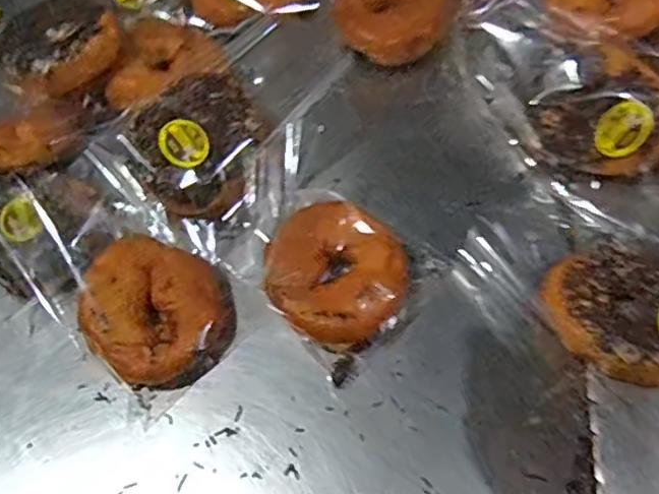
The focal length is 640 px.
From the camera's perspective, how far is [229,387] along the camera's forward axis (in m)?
0.433

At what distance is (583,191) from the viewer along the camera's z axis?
0.485 metres

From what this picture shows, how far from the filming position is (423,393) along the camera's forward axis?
42.2 centimetres

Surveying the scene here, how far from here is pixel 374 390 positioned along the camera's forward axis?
1.389 feet

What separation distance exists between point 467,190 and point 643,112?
0.435 ft

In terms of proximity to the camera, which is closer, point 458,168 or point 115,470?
point 115,470

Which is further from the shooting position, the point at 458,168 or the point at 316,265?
the point at 458,168

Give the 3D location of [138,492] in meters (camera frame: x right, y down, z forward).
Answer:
(-0.120, 0.155, 0.404)

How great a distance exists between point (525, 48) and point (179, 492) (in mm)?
416

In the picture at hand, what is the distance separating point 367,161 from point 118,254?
0.657 feet

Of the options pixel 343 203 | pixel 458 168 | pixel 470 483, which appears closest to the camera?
pixel 470 483

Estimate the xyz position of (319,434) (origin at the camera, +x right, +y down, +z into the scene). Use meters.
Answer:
(-0.006, 0.120, 0.413)

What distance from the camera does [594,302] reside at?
0.418 meters

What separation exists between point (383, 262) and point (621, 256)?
0.527 ft

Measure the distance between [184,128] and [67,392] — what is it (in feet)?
0.657

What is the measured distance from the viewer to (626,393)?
42.1cm

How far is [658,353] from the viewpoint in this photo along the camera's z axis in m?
0.399

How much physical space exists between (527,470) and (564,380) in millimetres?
65

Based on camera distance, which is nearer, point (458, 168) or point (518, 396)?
point (518, 396)

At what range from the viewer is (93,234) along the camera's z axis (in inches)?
18.05

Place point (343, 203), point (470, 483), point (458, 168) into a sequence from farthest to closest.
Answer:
point (458, 168), point (343, 203), point (470, 483)

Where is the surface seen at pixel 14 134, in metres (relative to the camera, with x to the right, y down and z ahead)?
(-0.229, -0.082, 0.469)

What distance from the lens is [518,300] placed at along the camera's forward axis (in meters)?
0.447
